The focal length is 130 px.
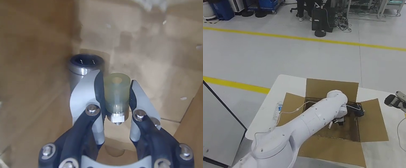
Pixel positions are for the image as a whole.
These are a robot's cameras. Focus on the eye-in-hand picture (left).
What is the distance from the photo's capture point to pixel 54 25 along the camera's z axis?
152 millimetres

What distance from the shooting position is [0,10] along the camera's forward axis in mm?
88

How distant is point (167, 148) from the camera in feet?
0.218

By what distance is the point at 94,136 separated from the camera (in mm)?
90

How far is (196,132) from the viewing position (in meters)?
0.174

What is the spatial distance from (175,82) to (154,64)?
0.049m

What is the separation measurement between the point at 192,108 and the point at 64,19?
238 mm

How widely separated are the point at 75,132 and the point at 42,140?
0.144 meters

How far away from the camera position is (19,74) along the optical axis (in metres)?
0.125

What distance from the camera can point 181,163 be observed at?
0.062m

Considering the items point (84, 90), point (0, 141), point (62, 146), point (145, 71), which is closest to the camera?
point (62, 146)

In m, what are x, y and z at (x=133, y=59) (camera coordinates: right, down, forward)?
(0.050, -0.039, 0.200)

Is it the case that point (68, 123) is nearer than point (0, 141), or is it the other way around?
point (0, 141)

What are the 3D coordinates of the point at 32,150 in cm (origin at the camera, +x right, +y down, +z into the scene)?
(-9.0, 8.7, 17.7)

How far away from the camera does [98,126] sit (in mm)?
92

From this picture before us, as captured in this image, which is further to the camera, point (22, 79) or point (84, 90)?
point (22, 79)

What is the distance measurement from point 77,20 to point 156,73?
0.475 ft
